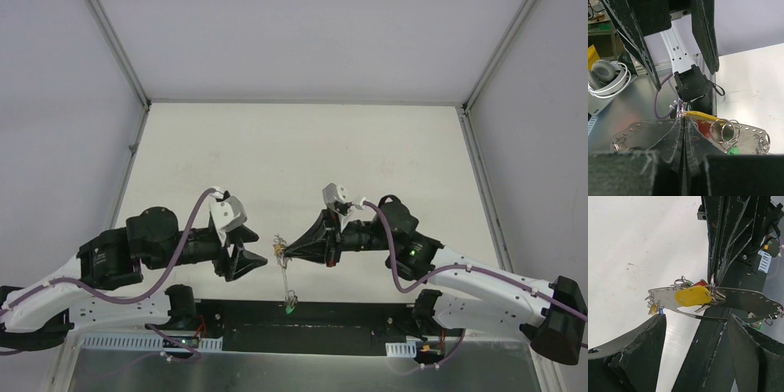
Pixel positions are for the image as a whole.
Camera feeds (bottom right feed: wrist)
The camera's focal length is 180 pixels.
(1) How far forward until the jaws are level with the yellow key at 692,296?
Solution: Around 0.035 m forward.
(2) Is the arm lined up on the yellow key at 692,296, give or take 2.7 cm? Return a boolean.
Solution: true
